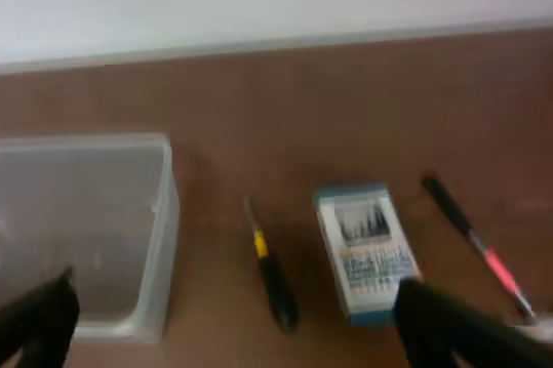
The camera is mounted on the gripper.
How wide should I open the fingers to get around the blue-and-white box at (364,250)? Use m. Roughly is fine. Close to 0.08 meters.
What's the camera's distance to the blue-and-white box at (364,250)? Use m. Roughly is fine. 0.32 meters or so.
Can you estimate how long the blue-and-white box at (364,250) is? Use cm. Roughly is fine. It's 14 centimeters long.
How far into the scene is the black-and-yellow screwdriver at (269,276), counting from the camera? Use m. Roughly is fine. 0.33 meters or so.
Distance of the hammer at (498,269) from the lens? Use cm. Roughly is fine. 33 centimeters from the camera.
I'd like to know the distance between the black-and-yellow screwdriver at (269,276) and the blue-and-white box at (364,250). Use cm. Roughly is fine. About 10 centimeters, straight-line.
